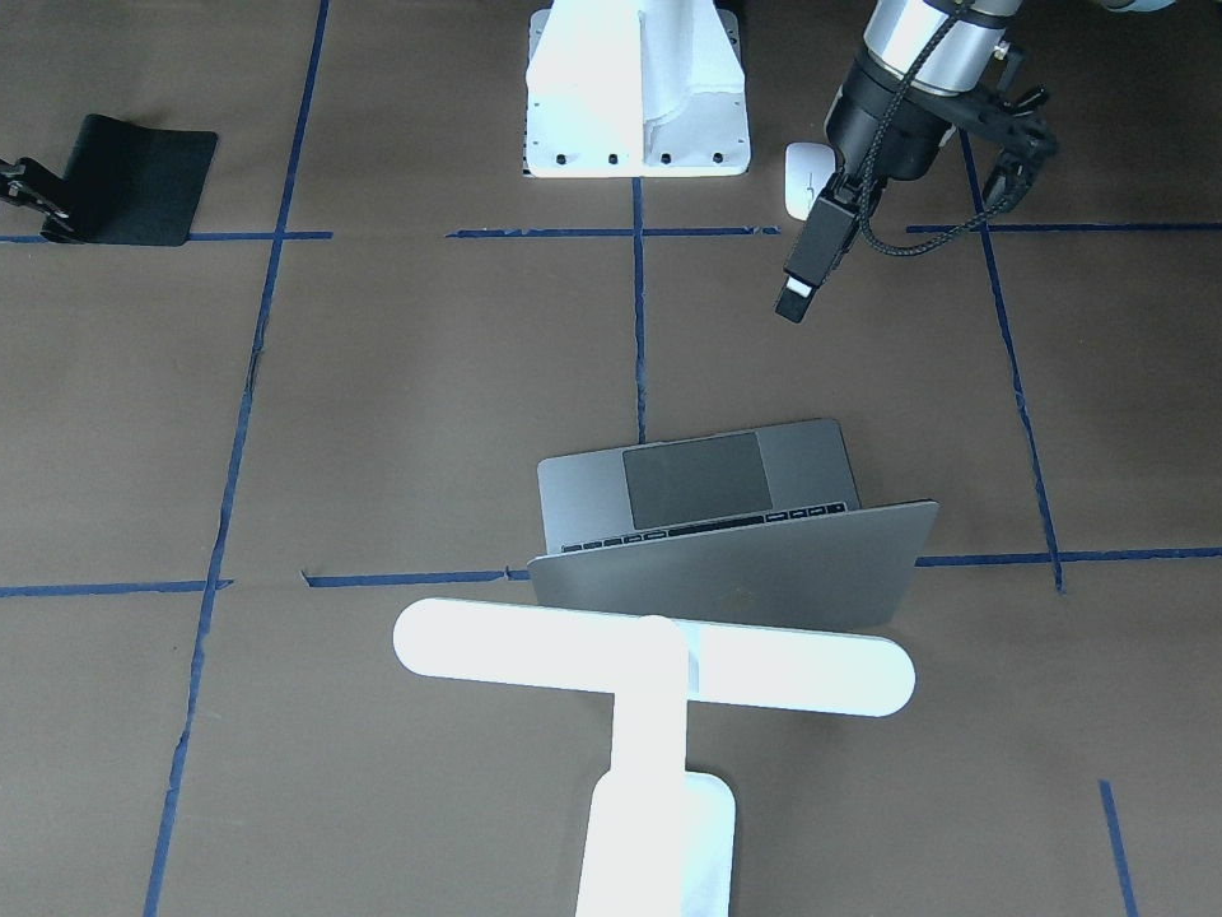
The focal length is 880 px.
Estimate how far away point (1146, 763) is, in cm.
78.1
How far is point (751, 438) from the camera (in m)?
0.887
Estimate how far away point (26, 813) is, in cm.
72.8
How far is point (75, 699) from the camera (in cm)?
77.0
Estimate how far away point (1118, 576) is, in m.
0.852
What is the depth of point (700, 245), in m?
0.999
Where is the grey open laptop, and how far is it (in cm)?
(774, 533), 64.1 cm
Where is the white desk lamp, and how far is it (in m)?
(660, 843), 0.417 m
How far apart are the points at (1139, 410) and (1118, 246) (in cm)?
21.7
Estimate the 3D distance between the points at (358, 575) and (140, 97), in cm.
68.6
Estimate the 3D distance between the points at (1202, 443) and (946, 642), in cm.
36.5
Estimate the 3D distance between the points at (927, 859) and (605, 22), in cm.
86.9
